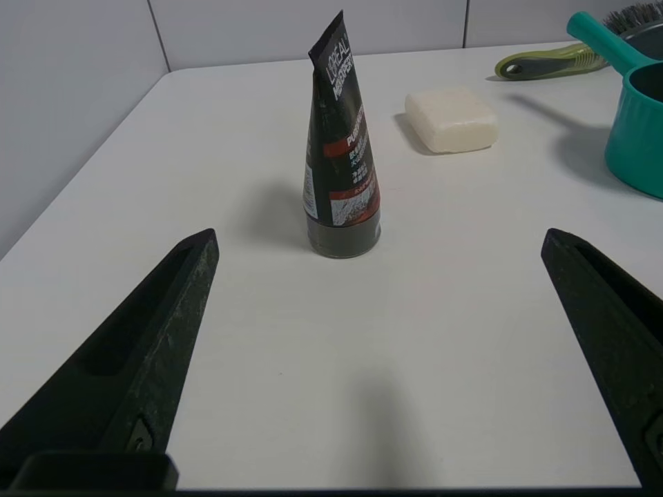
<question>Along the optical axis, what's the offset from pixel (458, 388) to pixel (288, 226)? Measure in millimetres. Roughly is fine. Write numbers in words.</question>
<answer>one hundred twelve millimetres</answer>
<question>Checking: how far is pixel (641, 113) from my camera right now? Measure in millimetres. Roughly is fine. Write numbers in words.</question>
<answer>three hundred eighteen millimetres</answer>
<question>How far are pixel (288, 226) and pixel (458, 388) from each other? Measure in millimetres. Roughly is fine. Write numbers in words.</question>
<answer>one hundred seventy-six millimetres</answer>
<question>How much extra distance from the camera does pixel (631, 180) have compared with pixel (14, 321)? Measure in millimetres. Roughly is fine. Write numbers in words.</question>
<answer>fifty-four millimetres</answer>
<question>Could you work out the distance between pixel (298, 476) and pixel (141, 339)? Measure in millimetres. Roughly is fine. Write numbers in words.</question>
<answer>one hundred fifty-two millimetres</answer>
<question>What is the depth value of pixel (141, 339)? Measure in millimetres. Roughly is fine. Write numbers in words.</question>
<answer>eighty-nine millimetres</answer>
